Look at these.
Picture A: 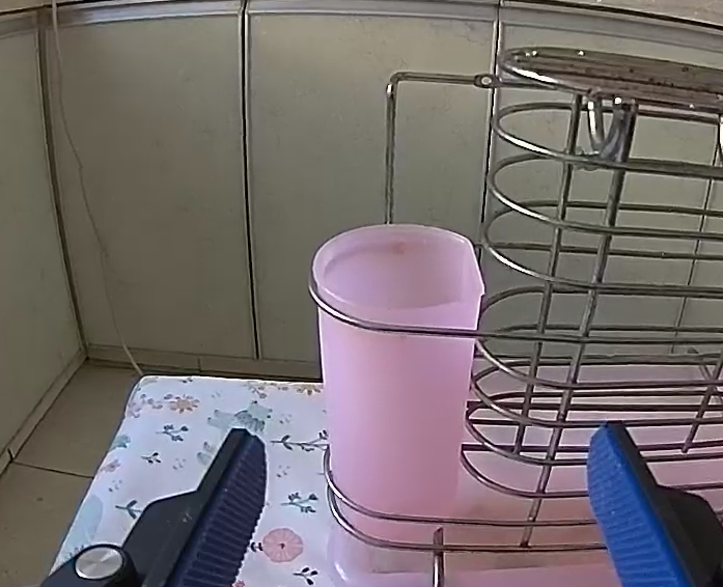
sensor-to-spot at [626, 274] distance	106 cm
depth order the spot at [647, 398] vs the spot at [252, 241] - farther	The spot at [252, 241]
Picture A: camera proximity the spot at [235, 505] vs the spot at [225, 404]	The spot at [235, 505]
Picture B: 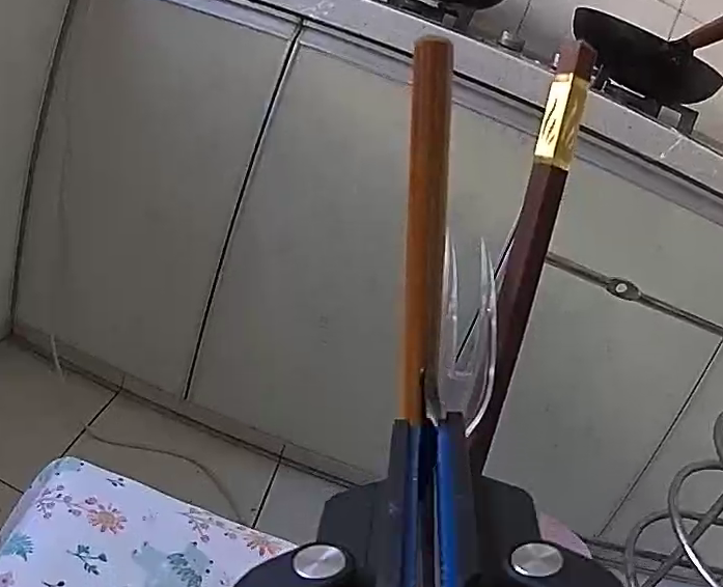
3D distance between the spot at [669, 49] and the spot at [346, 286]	66 cm
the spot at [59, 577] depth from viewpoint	25 cm
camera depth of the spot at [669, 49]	91 cm
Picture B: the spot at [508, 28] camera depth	130 cm
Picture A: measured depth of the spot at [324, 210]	105 cm
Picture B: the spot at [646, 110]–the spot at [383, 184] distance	54 cm
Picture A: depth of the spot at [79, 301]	118 cm
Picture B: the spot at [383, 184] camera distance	90 cm
